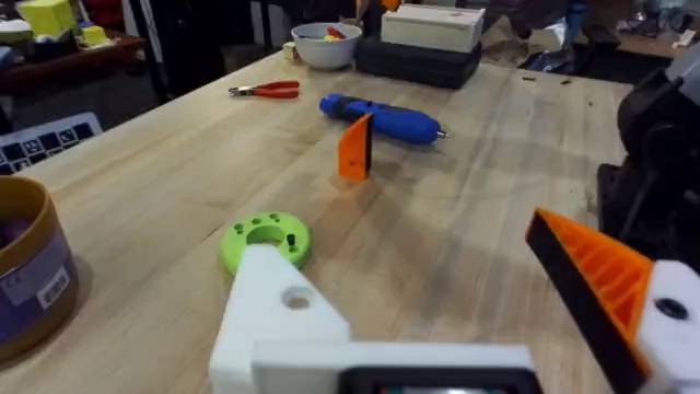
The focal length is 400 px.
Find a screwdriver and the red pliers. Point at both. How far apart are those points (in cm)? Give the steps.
Screwdriver: at (381, 116), depth ≈ 60.0 cm
Red pliers: at (266, 90), depth ≈ 75.4 cm
Gap across the image ≈ 22.0 cm
Depth gap = 75.4 - 60.0 = 15.4 cm
Distance = sqrt(gap across the image^2 + depth gap^2) = sqrt(22.0^2 + 15.4^2) = 26.9 cm
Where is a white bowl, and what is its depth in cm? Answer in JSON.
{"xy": [326, 44], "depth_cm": 80.7}
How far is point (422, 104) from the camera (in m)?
0.72
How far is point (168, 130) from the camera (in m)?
0.64
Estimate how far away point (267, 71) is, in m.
0.87
